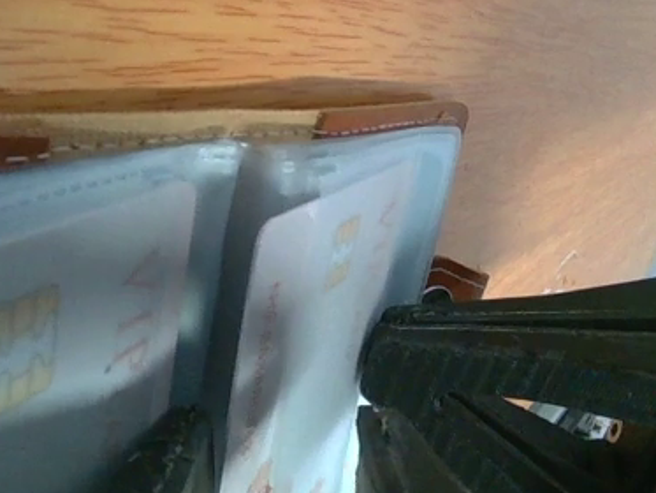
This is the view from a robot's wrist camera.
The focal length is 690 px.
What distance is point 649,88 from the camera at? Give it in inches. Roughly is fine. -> 13 inches.
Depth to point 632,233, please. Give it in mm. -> 455 millimeters.
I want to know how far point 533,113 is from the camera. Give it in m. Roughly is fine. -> 0.20 meters.
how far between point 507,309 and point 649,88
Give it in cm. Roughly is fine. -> 25 centimeters.
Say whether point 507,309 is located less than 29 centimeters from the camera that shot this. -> Yep.
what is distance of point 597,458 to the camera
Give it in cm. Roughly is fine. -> 15 centimeters.
